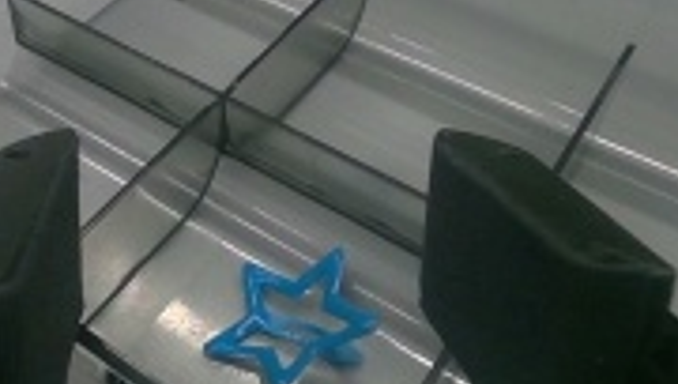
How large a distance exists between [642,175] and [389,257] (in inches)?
2.37

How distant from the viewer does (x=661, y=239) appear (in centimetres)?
17.9

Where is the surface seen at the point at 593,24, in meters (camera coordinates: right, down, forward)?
(0.051, -0.035, 0.181)

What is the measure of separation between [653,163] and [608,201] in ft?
0.046

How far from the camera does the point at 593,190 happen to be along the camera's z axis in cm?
18.4

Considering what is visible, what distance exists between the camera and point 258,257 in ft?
0.531

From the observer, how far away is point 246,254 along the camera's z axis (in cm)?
16.2

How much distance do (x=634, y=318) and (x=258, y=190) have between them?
0.341 feet

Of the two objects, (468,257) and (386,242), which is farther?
(386,242)

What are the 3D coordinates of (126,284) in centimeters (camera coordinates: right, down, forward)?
(-4.1, 1.8, 15.5)

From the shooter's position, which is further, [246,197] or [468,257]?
[246,197]

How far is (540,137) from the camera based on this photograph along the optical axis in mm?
191

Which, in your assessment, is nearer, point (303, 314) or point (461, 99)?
point (303, 314)

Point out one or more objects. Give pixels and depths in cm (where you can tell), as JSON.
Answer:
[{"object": "small blue star", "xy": [288, 325], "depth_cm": 15.4}, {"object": "upright dividers", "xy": [182, 99]}]

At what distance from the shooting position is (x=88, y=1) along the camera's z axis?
0.200 meters

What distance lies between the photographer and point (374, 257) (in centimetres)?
16.2

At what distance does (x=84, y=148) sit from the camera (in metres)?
0.177
